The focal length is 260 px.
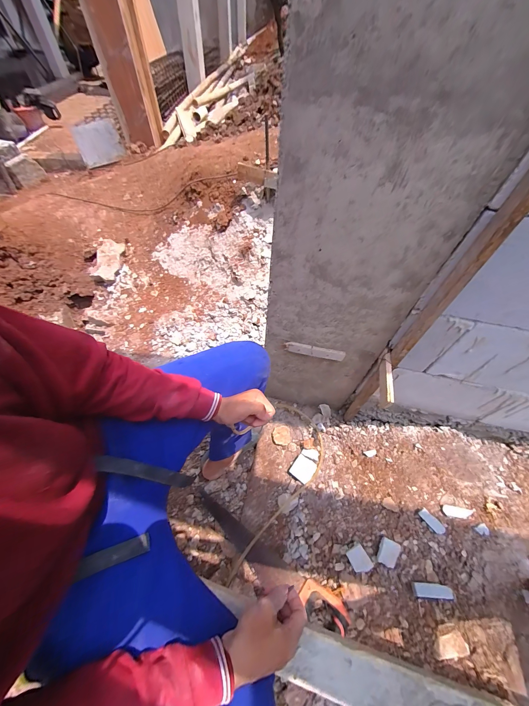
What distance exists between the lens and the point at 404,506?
0.742 meters

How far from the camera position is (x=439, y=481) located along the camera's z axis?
77.6 cm

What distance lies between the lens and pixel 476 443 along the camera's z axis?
34.67 inches

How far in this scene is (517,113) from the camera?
0.940 ft

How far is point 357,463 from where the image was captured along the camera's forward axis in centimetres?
85.7

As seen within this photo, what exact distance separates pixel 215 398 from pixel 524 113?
553mm

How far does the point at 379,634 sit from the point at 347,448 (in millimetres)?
446

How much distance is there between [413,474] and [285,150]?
0.916 meters

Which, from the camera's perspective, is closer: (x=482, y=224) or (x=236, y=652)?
(x=236, y=652)

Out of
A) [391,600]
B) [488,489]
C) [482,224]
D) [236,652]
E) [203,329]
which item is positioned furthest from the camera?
[203,329]

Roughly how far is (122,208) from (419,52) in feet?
5.195

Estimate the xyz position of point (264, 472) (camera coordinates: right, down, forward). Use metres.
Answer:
(-0.001, 0.411, 0.879)

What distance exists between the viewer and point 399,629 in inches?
24.91

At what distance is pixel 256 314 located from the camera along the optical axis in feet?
3.819

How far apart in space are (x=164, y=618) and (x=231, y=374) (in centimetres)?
37.9

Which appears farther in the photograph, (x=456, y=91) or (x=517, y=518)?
(x=517, y=518)

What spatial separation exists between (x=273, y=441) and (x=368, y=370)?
42.0cm

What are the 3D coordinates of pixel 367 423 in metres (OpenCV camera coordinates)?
(0.373, 0.255, 0.927)

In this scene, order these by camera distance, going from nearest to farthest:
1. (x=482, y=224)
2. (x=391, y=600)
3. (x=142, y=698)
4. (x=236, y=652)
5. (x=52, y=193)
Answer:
(x=142, y=698) → (x=236, y=652) → (x=482, y=224) → (x=391, y=600) → (x=52, y=193)

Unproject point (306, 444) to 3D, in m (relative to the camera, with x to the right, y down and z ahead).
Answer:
(0.146, 0.322, 0.901)

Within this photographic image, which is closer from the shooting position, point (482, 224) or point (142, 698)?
point (142, 698)

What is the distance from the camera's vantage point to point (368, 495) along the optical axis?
78.7 cm

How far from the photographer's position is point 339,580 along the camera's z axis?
678 mm
